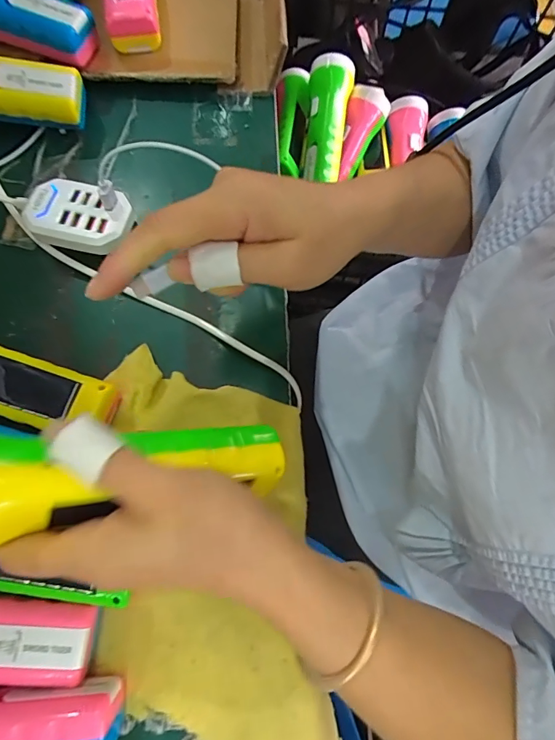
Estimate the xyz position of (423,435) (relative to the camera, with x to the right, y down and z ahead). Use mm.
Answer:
(113, 51, 328)

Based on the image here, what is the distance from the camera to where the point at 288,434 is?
0.304 m

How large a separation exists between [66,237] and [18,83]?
135 millimetres

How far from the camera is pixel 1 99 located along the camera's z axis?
330 mm

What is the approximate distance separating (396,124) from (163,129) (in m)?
0.325

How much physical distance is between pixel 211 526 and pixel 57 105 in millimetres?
352

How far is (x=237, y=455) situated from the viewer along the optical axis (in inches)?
8.50

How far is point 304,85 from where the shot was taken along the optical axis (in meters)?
0.530

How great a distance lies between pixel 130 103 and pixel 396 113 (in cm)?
34.1

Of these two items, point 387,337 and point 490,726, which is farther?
point 387,337

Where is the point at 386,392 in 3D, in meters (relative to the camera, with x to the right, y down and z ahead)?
(0.100, 0.021, 0.390)

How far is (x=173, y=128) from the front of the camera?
0.379 m

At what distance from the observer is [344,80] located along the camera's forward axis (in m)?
0.500

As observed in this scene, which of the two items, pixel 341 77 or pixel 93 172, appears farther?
pixel 341 77

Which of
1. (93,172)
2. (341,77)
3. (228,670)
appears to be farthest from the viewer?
(341,77)

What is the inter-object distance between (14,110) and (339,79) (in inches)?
13.89

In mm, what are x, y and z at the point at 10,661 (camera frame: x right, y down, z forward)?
(-142, 155, 226)

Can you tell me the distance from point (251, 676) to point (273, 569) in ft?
0.416

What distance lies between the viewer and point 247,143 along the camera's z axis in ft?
1.245

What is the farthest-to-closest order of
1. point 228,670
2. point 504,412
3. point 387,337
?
1. point 387,337
2. point 228,670
3. point 504,412

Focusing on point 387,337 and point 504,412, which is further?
point 387,337

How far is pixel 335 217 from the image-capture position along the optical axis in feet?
0.694

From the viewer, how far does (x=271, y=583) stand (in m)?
0.185
